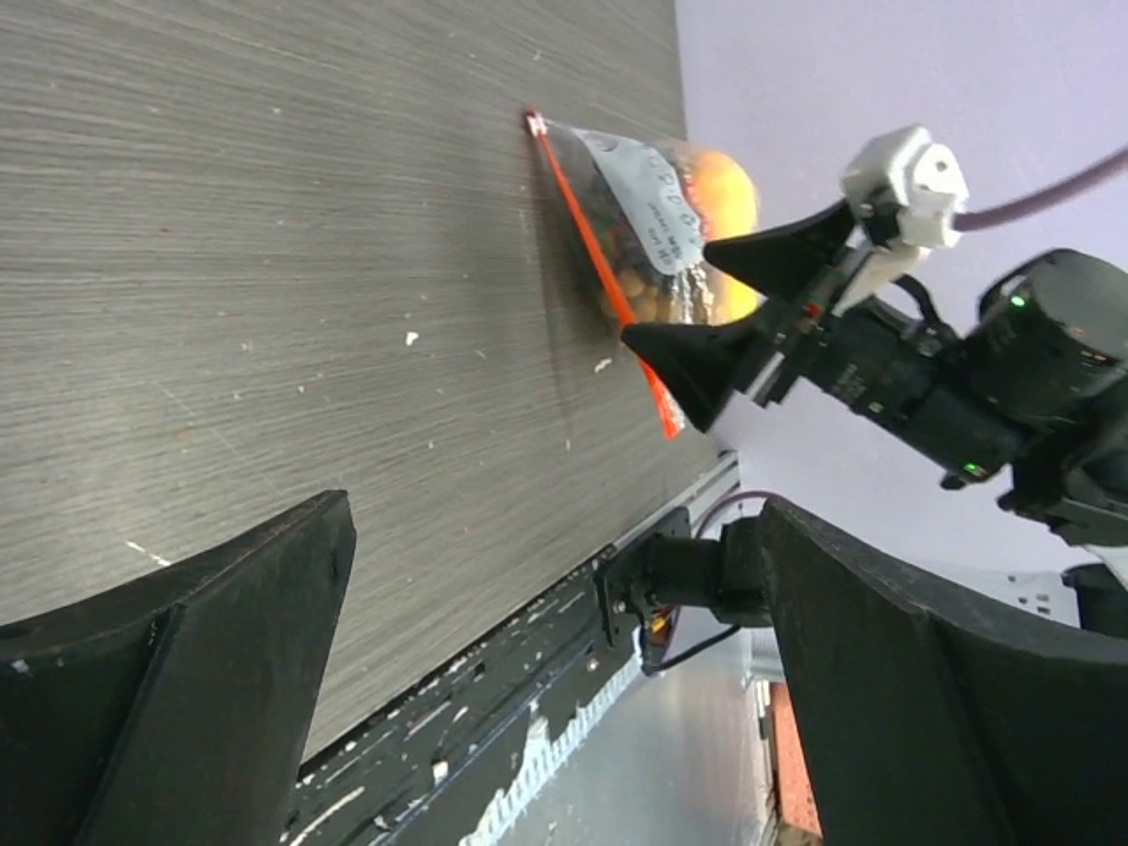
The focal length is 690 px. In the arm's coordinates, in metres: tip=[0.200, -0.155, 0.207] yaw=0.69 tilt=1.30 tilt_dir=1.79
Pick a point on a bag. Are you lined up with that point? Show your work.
Bag: at (647, 203)
Where the gripper would land, going straight down: (95, 509)
Offset right in the image ≈ 0.310 m
Offset up in the image ≈ 0.231 m
Image right, in the arm's axes = (cos(yaw), sin(yaw)) = (cos(0.69), sin(0.69)) = (0.771, 0.637)
Image up, in the arm's axes = (-sin(yaw), cos(yaw)) = (-0.637, 0.771)
Move = offset right · image right + offset up · image up = 0.310 · (0.771, 0.637) + 0.231 · (-0.637, 0.771) = (0.092, 0.376) m
Target = tip + move = (0.200, -0.155) + (0.092, 0.376) = (0.292, 0.221) m
Distance to move = √(0.092² + 0.376²) = 0.387 m
Lined up (within 0.02 m)? 0.387 ≥ 0.02, so no
